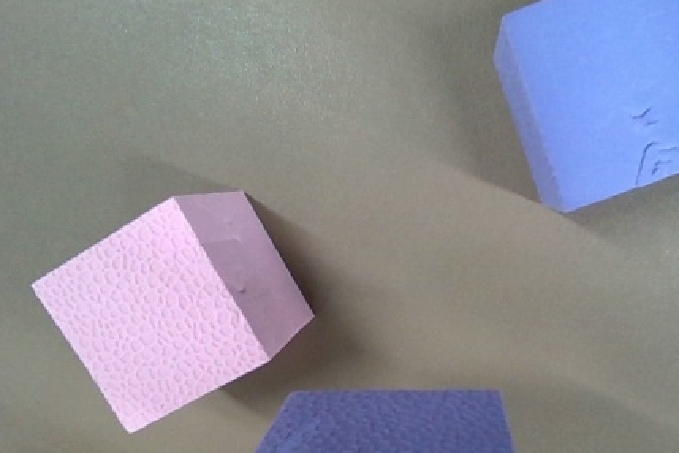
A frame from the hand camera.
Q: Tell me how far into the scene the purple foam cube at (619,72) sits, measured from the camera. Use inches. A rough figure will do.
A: About 7in
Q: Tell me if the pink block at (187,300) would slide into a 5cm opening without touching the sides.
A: No
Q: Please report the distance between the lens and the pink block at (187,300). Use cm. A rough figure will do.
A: About 20cm
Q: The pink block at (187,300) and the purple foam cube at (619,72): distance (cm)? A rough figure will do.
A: About 15cm
